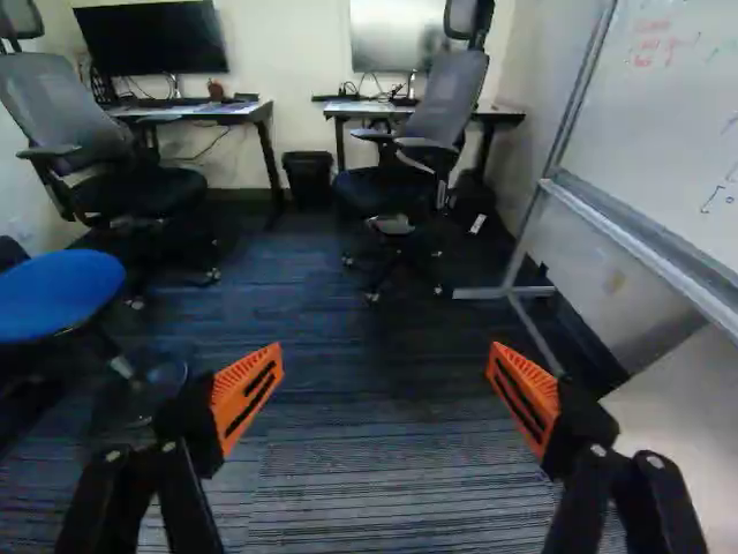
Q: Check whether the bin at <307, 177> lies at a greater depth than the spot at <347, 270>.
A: Yes
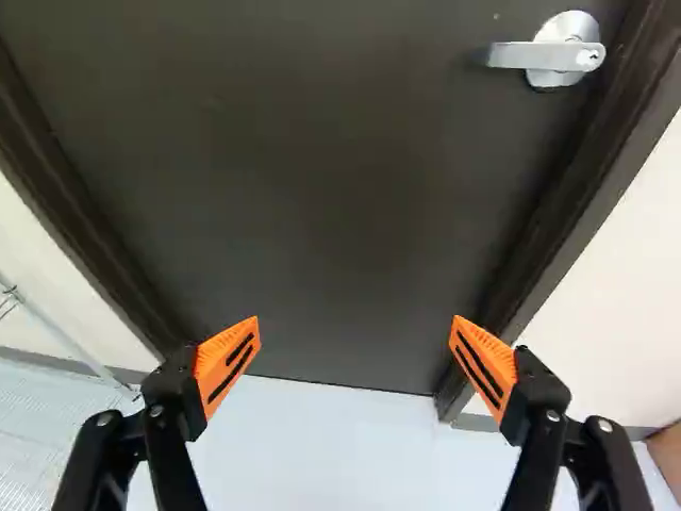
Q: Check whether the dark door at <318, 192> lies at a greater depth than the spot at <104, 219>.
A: No
